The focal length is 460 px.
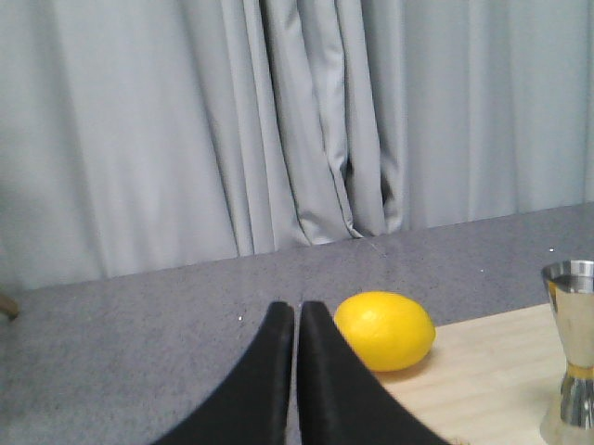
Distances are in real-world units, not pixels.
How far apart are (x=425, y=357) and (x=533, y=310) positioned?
0.468ft

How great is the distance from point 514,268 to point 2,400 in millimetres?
589

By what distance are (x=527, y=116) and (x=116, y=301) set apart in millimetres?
724

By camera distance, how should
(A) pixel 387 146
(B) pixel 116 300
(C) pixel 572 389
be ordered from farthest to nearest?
(A) pixel 387 146
(B) pixel 116 300
(C) pixel 572 389

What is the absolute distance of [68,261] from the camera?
674 millimetres

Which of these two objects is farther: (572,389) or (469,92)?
(469,92)

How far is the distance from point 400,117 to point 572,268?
0.462 metres

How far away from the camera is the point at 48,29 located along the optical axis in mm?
619

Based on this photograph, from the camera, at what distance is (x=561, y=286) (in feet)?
0.887

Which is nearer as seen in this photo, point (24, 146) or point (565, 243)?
point (24, 146)

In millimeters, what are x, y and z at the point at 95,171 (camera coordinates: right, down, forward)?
(-296, -47, 673)

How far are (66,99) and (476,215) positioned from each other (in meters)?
0.678

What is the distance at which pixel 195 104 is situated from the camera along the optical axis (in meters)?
0.661

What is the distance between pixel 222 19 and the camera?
0.644 meters

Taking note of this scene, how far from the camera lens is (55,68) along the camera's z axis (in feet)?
2.069

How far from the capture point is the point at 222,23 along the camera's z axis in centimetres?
64.7

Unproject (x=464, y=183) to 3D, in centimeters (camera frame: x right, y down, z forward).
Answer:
(28.9, -3.6, 79.6)

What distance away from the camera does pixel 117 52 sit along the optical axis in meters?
0.631

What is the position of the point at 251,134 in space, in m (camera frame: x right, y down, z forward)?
(-0.067, -0.102, 0.673)

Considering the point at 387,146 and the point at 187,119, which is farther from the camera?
the point at 387,146

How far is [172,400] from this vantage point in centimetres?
39.9

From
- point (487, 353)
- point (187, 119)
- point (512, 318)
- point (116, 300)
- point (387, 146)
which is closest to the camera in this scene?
point (487, 353)

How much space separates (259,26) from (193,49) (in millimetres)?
102
